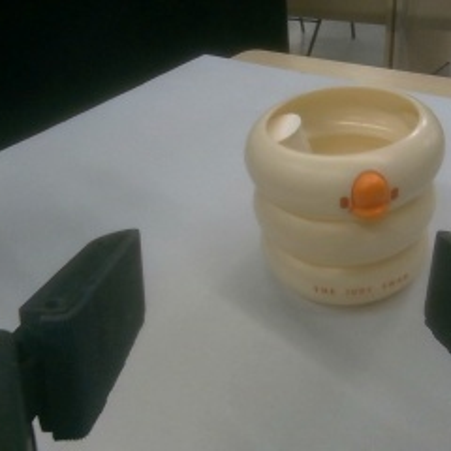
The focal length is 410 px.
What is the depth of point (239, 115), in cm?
46.3
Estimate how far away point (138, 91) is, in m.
0.564
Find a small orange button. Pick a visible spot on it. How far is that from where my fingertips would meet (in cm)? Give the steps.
Where the fingertips would meet: at (279, 249), depth ≈ 11.2 cm
Small orange button: at (371, 192), depth ≈ 17.7 cm
Forward = object depth - fingertip depth = 17.7 - 11.2 = 6.5 cm
Right of the fingertips ≈ 4.5 cm
Down from the fingertips ≈ -2.1 cm
Distance = √(forward² + right² + down²) = √(6.5² + 4.5² + (-2.1)²) = 8.2 cm
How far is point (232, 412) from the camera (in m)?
0.205
